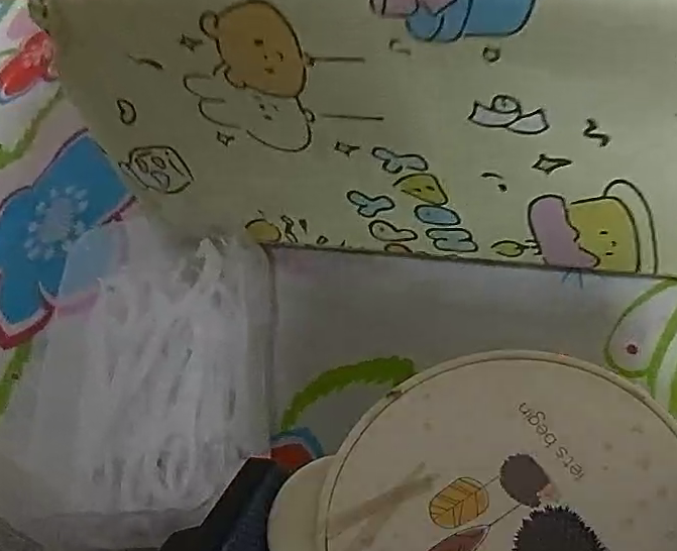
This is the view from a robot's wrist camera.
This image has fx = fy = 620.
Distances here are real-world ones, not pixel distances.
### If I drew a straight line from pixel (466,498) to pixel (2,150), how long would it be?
26.3 centimetres.

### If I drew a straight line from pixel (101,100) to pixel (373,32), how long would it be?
7.5 centimetres.

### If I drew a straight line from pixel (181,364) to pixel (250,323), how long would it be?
2.2 centimetres.

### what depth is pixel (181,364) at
15.7 centimetres.

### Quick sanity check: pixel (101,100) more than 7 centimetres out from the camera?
Yes.

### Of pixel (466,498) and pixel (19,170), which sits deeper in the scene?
Pixel (19,170).

